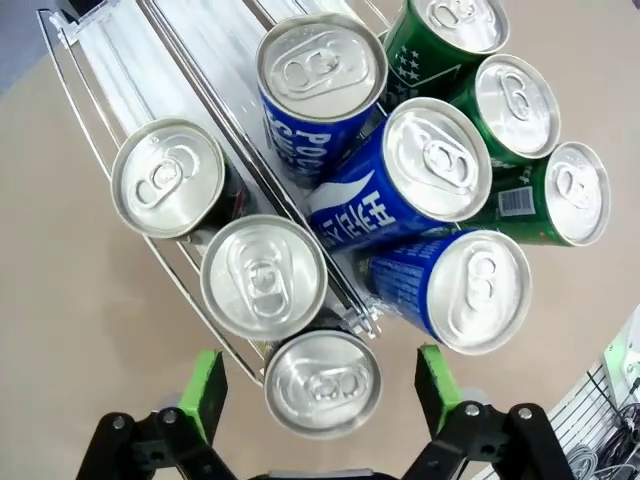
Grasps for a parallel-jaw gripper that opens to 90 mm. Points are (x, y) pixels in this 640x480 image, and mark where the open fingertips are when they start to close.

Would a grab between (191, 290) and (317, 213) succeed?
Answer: Yes

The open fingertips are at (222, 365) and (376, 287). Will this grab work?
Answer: No

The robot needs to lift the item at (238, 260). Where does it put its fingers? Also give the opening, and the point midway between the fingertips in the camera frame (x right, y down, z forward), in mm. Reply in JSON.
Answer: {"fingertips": [[234, 349], [351, 289]], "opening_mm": 65, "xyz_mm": [-14, 38, 173]}

